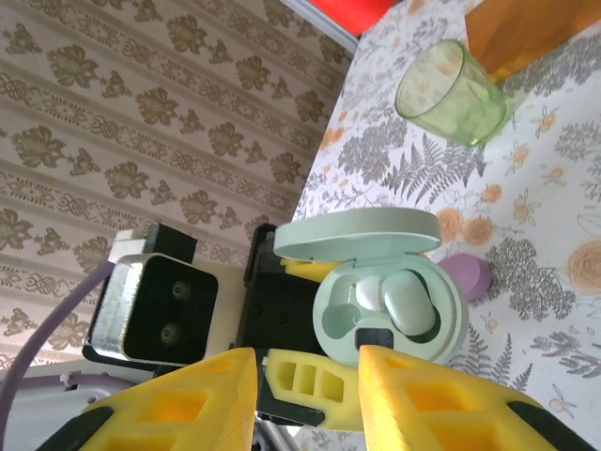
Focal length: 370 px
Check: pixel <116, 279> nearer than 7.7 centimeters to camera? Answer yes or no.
No.

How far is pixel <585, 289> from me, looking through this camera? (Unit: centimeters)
Estimated at 26.8 centimeters.

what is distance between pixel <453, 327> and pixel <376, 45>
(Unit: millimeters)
Estimated: 662 millimeters.

